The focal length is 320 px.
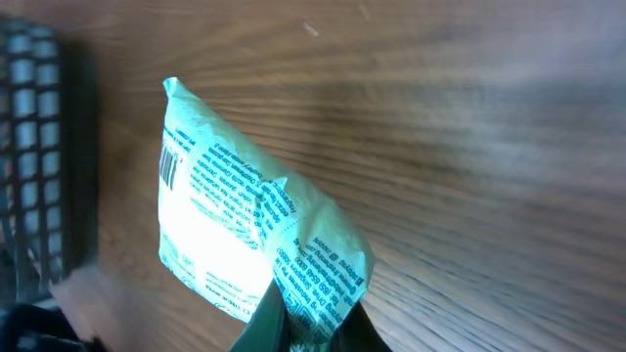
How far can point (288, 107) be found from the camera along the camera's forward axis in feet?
0.72

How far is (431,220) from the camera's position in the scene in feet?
0.55

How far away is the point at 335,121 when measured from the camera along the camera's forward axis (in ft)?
0.65

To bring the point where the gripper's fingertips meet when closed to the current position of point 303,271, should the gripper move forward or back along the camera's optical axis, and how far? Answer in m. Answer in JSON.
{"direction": "back", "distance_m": 0.020}

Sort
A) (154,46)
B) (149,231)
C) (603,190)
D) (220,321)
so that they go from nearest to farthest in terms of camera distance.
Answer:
(603,190)
(220,321)
(154,46)
(149,231)

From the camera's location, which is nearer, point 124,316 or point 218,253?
point 218,253

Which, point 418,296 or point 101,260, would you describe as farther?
point 101,260

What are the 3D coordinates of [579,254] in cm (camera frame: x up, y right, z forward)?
(-3.3, 11.2, 13.1)

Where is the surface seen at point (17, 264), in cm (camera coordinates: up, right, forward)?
(-11.2, -36.6, 39.3)

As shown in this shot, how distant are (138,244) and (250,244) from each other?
0.35 m

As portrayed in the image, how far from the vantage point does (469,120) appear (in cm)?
15.1

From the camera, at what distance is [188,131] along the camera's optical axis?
0.10 meters

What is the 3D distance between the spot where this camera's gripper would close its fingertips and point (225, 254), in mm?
28

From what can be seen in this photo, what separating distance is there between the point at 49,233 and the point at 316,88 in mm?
425

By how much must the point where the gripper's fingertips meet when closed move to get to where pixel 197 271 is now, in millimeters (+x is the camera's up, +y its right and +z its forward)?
(1, -39, 15)

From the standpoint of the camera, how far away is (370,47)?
178 millimetres

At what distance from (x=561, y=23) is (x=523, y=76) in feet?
0.07

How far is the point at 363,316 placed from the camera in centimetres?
6.7

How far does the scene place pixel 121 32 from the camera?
35.7 cm

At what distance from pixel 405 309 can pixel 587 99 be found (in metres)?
0.13

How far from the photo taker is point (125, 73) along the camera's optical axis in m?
0.36

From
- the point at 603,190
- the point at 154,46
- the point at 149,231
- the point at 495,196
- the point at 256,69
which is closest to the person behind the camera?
the point at 603,190

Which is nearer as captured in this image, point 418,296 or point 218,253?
point 218,253

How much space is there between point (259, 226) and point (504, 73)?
0.13m

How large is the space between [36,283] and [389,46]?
522 millimetres

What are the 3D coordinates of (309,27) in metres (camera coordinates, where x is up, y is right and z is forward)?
(0.093, 0.000, 0.201)

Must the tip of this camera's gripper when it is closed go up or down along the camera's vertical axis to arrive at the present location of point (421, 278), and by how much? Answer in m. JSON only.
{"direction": "down", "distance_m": 0.022}
